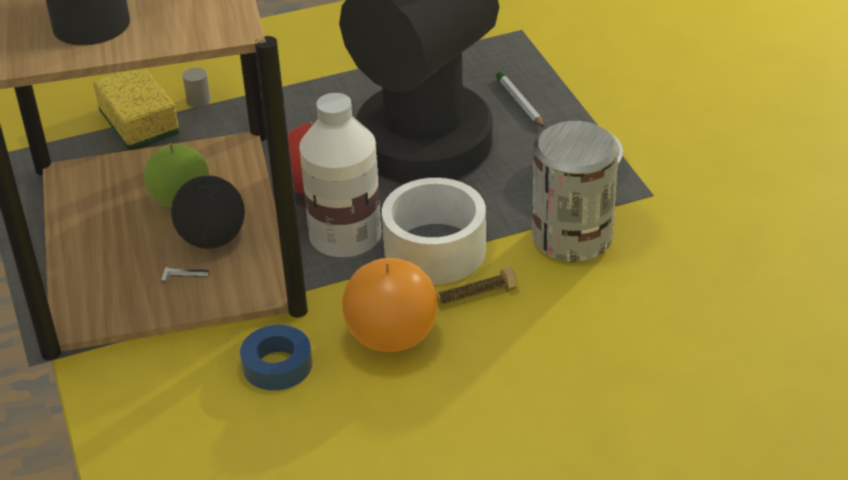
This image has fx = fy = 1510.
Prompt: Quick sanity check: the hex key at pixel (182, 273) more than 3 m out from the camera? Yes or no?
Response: no

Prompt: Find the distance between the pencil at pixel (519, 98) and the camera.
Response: about 1.54 m

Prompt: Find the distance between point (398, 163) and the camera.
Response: about 1.44 m

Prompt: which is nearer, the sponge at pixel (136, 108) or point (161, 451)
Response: point (161, 451)

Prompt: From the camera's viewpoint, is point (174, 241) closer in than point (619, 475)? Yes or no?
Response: no

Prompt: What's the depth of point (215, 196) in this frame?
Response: about 1.34 m

